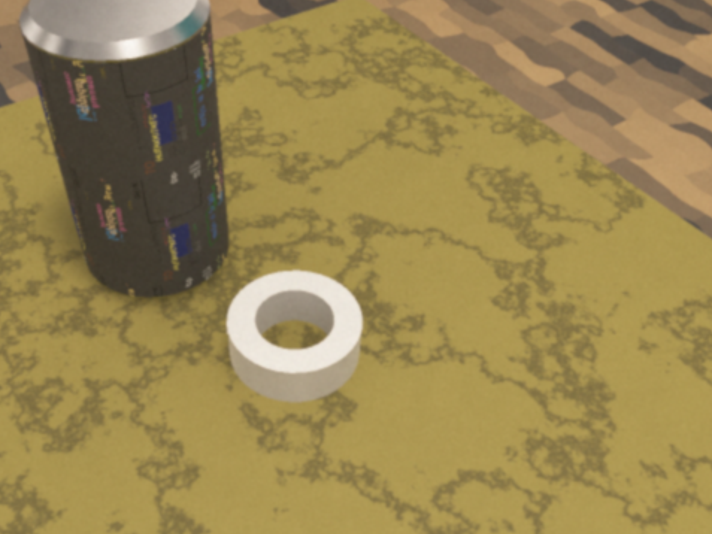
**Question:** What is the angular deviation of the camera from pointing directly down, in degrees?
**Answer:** 45°.

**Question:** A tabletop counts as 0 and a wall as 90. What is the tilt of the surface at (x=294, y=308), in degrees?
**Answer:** 90°.

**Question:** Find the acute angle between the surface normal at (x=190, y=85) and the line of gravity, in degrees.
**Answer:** 90°.

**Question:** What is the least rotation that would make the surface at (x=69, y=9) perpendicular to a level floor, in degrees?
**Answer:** 90°.

